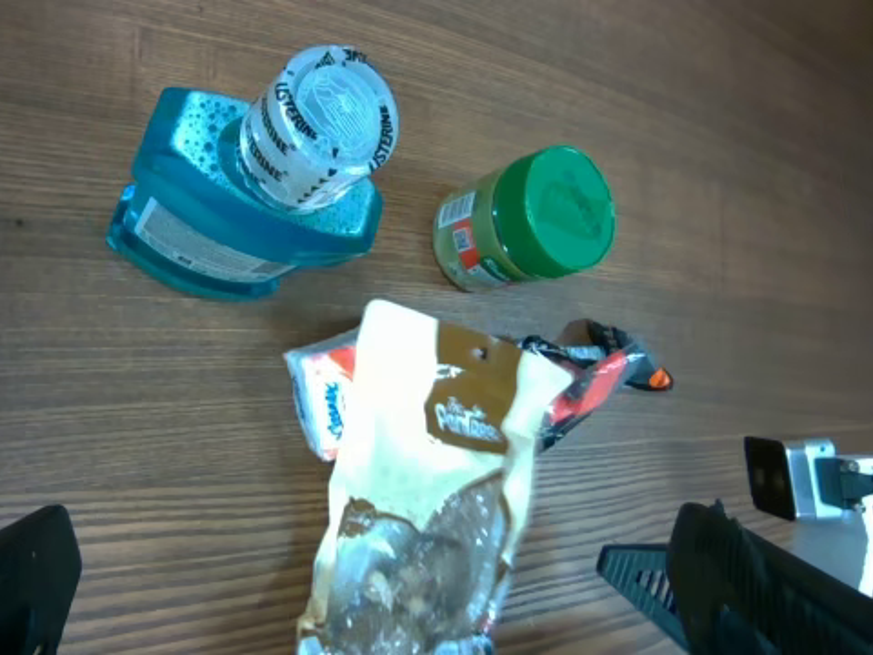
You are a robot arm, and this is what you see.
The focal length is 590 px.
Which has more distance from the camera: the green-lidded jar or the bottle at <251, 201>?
the green-lidded jar
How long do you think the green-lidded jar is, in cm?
10.1 cm
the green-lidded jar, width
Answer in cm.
6.0 cm
